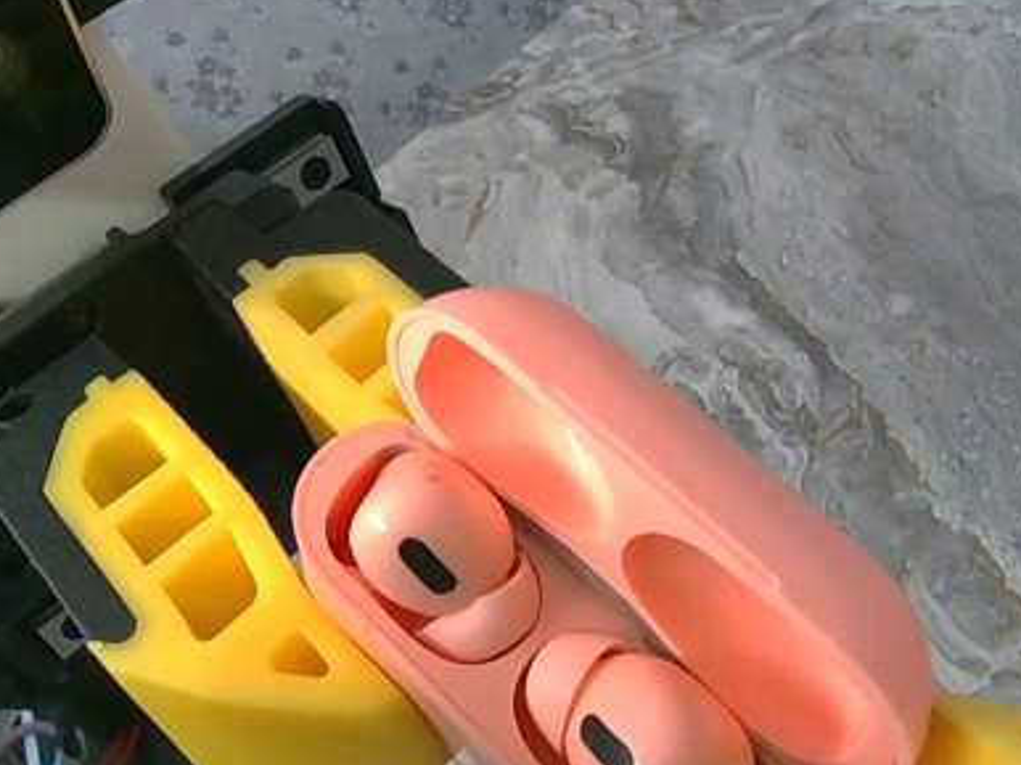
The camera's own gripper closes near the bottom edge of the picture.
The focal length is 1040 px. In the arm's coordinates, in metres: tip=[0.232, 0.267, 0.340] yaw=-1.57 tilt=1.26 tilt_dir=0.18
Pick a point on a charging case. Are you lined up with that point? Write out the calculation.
Charging case: at (778, 626)
Going straight down, the gripper lands: below the picture
Offset right in the picture ≈ 0.036 m
Offset up in the picture ≈ 0.005 m
Picture right, in the arm's axes = (cos(yaw), sin(yaw)) = (cos(-1.57), sin(-1.57)) = (0.001, -1.000)
Picture up, in the arm's axes = (-sin(yaw), cos(yaw)) = (1.000, 0.001)
Move = offset right × picture right + offset up × picture up = 0.036 × (0.001, -1.000) + 0.005 × (1.000, 0.001) = (0.005, -0.036) m
Target = tip + move = (0.232, 0.267) + (0.005, -0.036) = (0.237, 0.231) m
Distance to move = √(0.005² + (-0.036)²) = 0.036 m
Lined up (within 0.02 m)? 0.036 ≥ 0.02, so no
